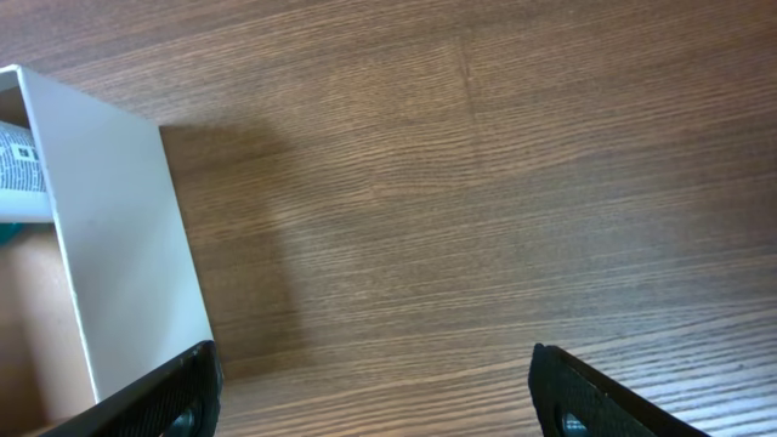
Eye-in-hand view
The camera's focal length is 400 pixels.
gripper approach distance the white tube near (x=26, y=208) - 0.11 metres
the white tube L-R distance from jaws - 0.18 metres left
